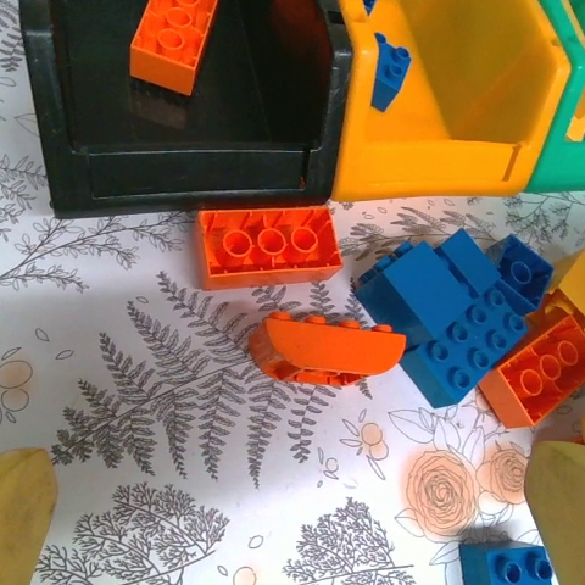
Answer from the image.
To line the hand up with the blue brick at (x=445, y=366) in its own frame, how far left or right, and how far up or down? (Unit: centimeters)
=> 7.5 right, 5.7 down
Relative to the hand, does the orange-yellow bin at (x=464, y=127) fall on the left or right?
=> right
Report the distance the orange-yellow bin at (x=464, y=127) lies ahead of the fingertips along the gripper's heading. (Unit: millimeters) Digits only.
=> 233
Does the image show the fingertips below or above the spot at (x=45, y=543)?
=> above
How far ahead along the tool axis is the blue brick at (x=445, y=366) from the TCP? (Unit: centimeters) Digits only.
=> 11.7
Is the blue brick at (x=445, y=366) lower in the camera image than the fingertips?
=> no
